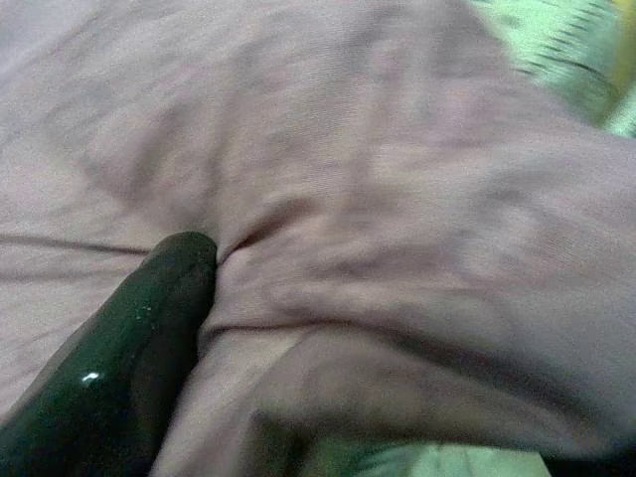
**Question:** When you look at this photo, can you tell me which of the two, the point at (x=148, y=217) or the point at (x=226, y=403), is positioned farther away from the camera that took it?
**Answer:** The point at (x=148, y=217)

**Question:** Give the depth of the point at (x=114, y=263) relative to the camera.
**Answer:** 96 mm

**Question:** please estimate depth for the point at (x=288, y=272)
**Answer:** 77 mm

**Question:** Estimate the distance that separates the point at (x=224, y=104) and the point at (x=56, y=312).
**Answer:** 62 mm

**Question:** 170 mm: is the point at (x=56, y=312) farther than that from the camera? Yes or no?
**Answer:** No

